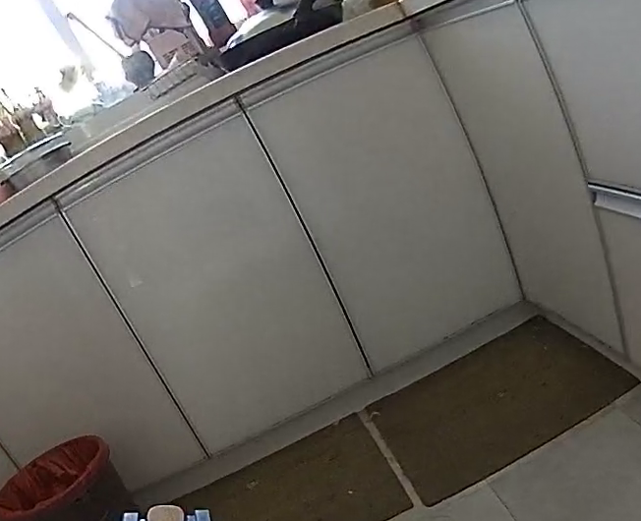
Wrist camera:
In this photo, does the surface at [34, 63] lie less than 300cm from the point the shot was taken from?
Yes
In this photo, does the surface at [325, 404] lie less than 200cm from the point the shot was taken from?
Yes
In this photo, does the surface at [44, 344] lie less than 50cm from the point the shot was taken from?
No
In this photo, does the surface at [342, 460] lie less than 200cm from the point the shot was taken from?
Yes
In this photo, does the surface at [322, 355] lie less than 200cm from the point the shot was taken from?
Yes
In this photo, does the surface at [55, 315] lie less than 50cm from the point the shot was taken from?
No
